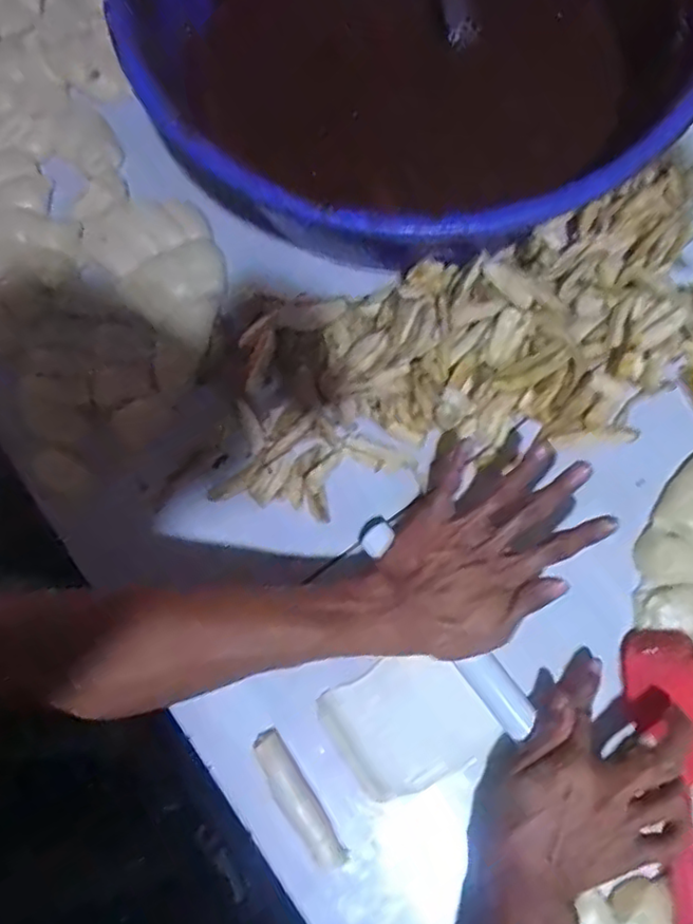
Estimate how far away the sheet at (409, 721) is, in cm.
48.2
